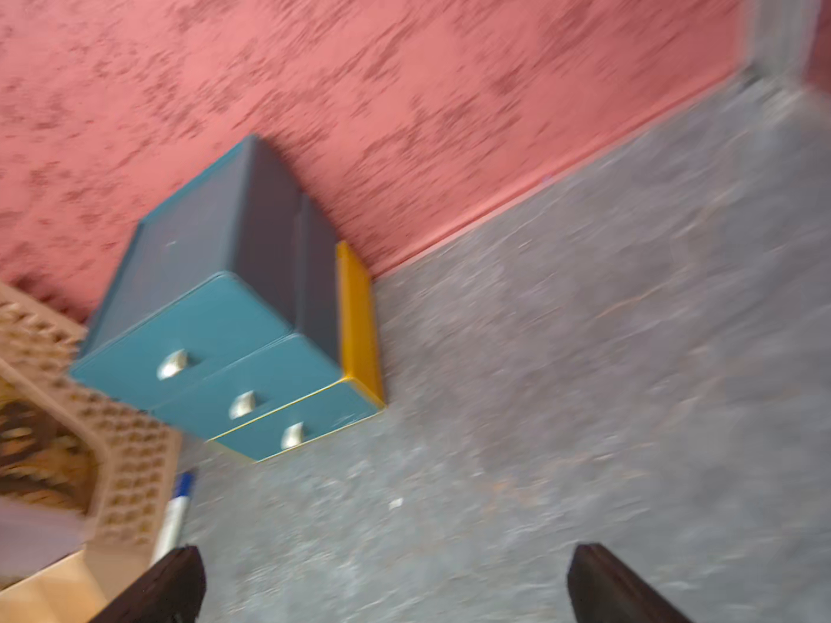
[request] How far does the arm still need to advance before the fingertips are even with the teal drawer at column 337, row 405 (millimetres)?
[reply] 277mm
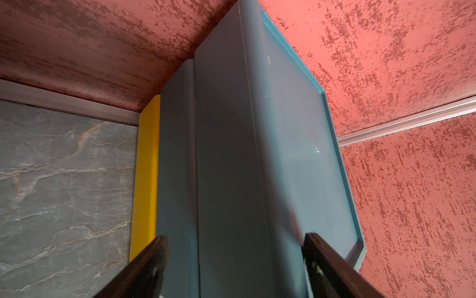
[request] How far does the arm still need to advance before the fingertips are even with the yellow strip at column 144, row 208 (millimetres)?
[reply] 80mm
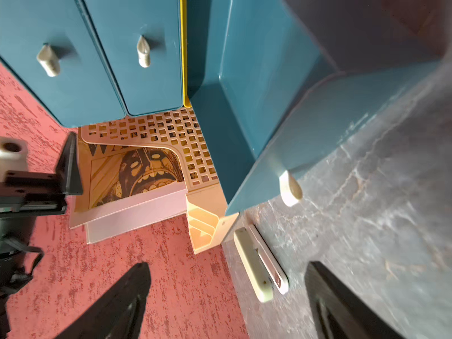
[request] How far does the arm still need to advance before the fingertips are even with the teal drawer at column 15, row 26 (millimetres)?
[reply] 104mm
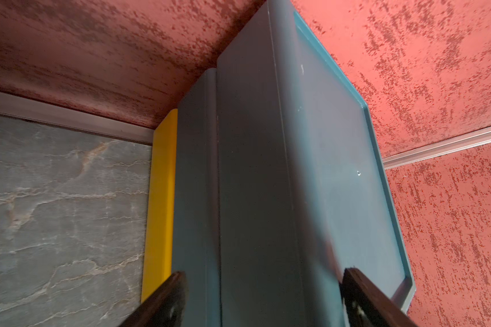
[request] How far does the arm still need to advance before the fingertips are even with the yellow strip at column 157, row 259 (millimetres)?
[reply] 68mm
